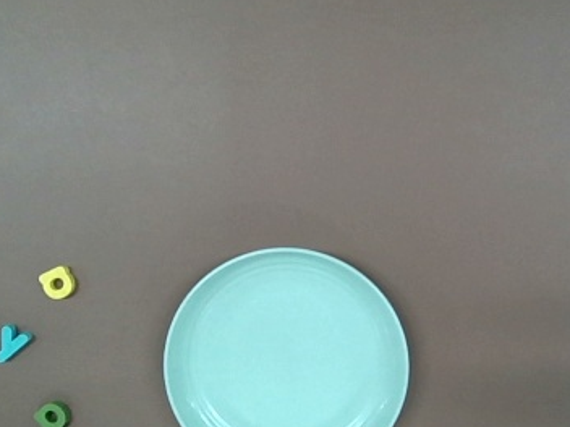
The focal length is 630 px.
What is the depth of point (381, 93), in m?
0.507
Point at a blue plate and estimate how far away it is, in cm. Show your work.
Location: (285, 345)
Opposite edges: (179, 312), (395, 420)
Size in the image = sqrt((395 - 179)^2 + (420 - 312)^2) = 241 px
Real size: about 19.6 cm
Distance = focal length * real size / size in the image = 630 * 19.6 / 241 = 51.2 cm
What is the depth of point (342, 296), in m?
0.519
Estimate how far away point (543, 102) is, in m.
0.507
